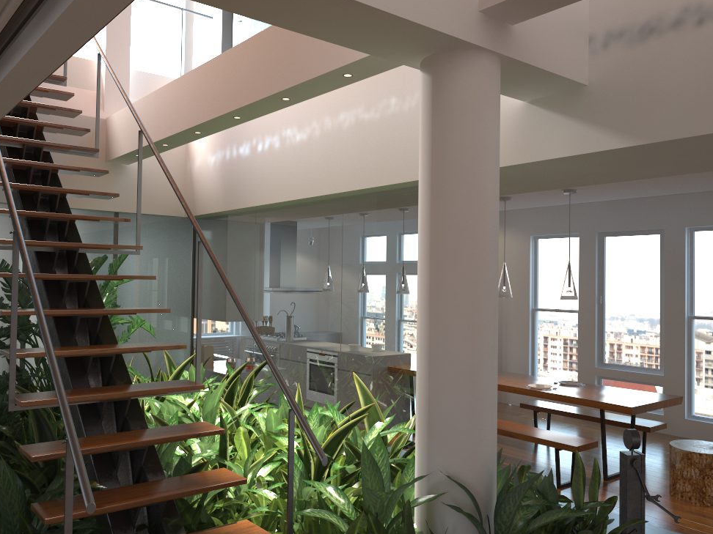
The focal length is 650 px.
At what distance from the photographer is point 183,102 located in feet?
14.9

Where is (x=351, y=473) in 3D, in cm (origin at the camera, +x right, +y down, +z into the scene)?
(-2, 103, 324)

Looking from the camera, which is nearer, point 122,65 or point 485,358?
point 485,358

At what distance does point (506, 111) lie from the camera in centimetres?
331

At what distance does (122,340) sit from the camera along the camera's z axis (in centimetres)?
468

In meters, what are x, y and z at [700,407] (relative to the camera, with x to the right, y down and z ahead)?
(3.77, 1.55, 7.16)

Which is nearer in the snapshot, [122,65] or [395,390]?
[395,390]

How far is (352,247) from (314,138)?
837mm

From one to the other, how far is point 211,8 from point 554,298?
571cm

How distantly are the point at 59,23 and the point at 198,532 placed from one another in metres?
1.87

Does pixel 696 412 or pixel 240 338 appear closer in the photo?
pixel 240 338

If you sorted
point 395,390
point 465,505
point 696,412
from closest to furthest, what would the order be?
point 465,505 → point 395,390 → point 696,412

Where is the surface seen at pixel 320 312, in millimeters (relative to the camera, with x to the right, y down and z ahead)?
(-266, 333, 4766)

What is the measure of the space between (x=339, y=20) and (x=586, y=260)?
6.67m

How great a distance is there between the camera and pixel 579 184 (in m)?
3.86

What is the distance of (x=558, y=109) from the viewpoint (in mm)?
3077

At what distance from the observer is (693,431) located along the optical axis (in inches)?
281

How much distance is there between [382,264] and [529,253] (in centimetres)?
510

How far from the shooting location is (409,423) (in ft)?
12.1

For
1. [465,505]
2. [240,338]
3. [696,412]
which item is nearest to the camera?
[465,505]

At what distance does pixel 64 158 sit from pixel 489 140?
4320 mm

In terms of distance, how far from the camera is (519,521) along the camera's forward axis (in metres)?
2.60

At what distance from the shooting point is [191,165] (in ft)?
20.3
